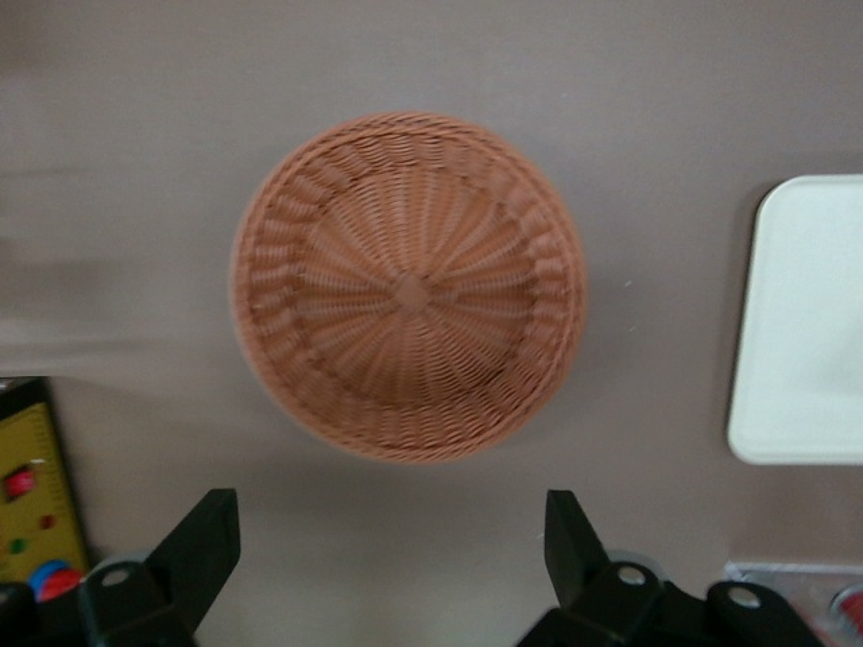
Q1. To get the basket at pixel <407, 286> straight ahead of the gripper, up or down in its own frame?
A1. up

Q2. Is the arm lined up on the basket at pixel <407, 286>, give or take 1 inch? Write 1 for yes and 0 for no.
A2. 0

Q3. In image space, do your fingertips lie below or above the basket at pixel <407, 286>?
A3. below

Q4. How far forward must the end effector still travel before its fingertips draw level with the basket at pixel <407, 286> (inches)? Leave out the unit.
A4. 12.6

